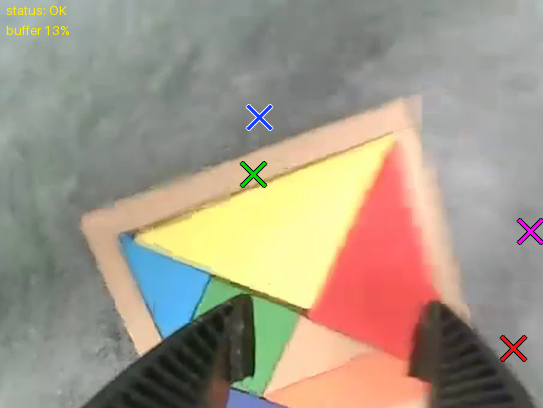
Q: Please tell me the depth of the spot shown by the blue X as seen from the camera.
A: 19.4 centimeters
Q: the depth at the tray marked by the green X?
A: 18.7 centimeters
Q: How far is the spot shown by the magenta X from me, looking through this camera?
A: 21.2 centimeters
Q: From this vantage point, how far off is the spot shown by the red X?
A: 21.9 centimeters
